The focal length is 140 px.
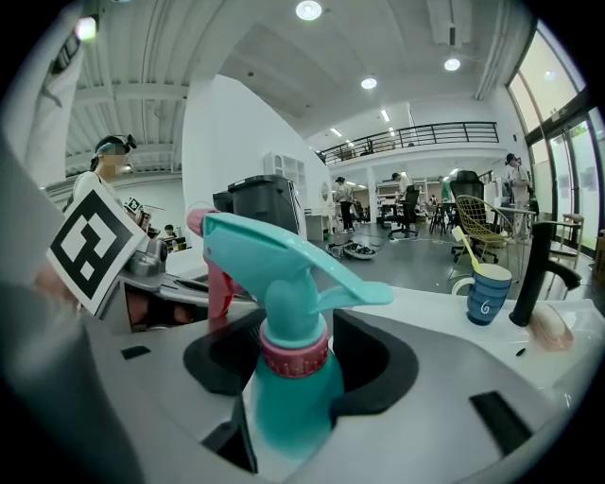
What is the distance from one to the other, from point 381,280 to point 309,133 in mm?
6270

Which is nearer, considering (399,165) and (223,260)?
(223,260)

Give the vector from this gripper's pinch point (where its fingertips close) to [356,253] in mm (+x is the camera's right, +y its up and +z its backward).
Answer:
(730, -140, -1654)

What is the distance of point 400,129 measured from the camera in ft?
12.005

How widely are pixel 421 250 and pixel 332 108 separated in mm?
5459

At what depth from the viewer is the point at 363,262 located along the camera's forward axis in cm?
169.6

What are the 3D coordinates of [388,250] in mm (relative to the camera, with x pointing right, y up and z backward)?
(1362, -173, -1995)

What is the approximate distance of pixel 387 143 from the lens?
4.187m

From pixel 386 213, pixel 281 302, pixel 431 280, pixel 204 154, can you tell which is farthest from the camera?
pixel 386 213

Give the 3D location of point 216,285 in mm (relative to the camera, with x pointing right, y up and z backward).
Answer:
(-55, -31, -82)

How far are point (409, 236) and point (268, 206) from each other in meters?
2.853

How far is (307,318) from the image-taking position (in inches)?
2.62

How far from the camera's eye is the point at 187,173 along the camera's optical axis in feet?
3.534

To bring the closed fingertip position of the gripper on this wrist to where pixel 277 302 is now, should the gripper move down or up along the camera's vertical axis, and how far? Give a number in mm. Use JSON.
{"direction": "up", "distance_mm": 22}

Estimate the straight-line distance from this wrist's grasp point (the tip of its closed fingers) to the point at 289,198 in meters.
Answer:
1.285

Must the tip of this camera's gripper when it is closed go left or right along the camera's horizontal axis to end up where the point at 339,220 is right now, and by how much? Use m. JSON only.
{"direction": "right", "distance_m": 1.133}

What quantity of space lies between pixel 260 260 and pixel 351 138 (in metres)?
6.866

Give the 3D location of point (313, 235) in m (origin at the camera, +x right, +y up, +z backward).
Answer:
(0.286, 0.068, -3.205)

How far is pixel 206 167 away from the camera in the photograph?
121.7cm

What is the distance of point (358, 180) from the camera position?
5043 millimetres

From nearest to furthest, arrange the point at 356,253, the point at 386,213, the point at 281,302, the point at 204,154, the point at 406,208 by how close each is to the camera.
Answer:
the point at 281,302, the point at 204,154, the point at 356,253, the point at 406,208, the point at 386,213

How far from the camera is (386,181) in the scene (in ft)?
14.760

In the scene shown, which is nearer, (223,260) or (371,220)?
(223,260)

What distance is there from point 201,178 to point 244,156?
1270 mm

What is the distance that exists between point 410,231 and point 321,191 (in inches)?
95.54

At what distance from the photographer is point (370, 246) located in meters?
2.321
